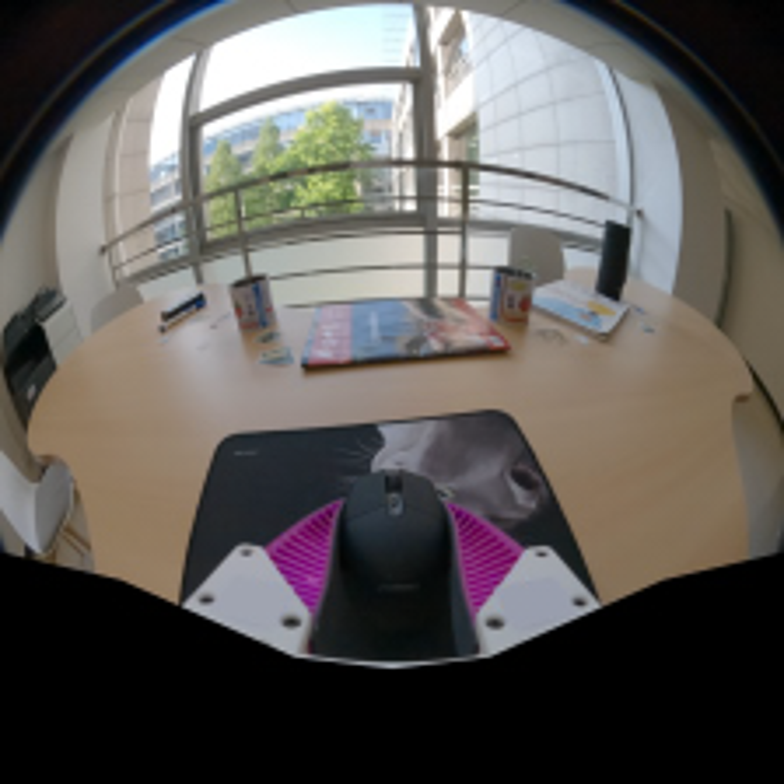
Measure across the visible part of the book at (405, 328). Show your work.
True size ≈ 27.4 cm
Edges: (310, 336), (488, 322)
Size in the image = √((488 − 310)² + (336 − 322)²) = 179 px
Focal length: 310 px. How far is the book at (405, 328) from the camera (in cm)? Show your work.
Distance = focal length × true size / size in the image = 310 × 27.4 / 179 = 47.5 cm
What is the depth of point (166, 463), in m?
0.250
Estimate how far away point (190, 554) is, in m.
0.173
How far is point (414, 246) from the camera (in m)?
1.667
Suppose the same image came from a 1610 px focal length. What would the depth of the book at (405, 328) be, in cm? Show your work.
Distance = focal length × true size / size in the image = 1610 × 27.4 / 179 = 246.4 cm
